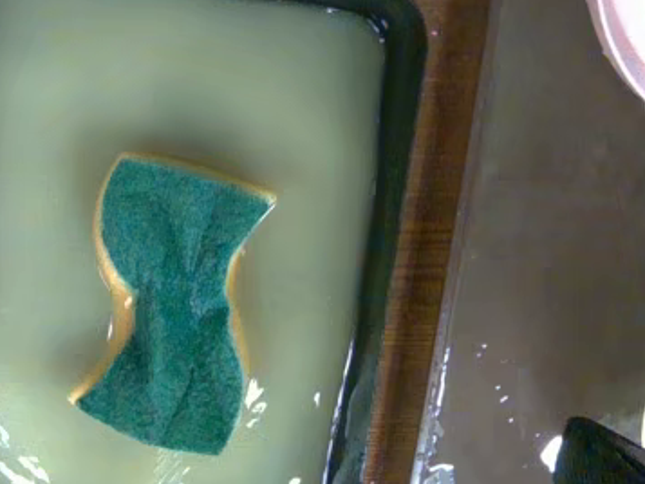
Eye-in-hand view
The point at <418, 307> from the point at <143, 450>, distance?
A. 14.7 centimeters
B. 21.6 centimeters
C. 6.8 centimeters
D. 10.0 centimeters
A

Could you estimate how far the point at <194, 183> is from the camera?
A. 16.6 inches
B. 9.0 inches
B

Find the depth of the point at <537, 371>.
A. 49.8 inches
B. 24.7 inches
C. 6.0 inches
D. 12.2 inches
D

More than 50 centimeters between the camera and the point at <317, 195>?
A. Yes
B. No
B

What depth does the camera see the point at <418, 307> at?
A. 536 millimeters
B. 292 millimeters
B

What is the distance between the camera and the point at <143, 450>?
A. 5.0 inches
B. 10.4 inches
B

